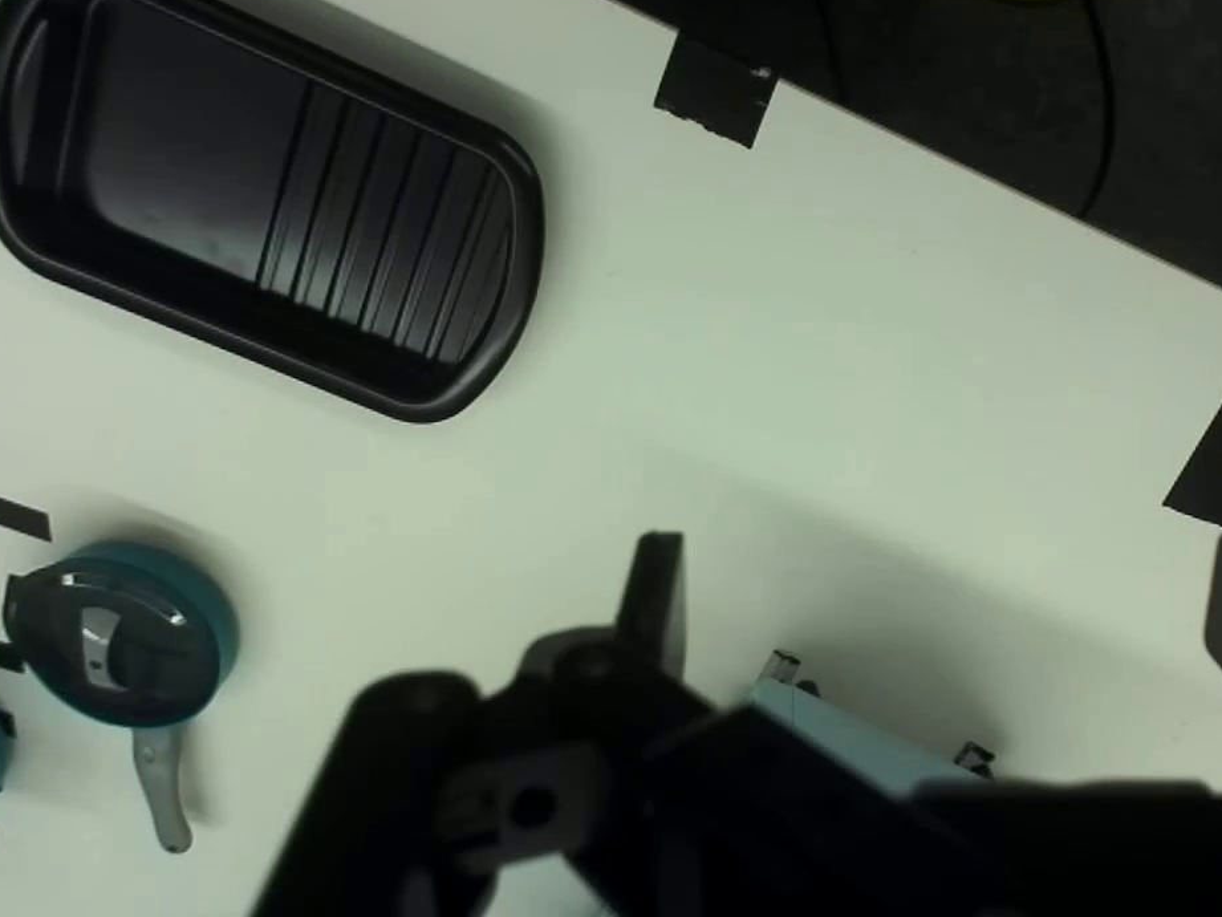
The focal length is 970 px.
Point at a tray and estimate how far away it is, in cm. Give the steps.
Location: (227, 182)
Edges: (192, 334), (309, 44)
Span in the image = sqrt((309 - 192)^2 + (334 - 44)^2) = 313 px
Real span: about 15.1 cm
Distance = focal length * real span / span in the image = 970 * 15.1 / 313 = 46.8 cm
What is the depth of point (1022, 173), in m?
1.22
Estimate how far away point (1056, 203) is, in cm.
123.7
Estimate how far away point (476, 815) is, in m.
0.11
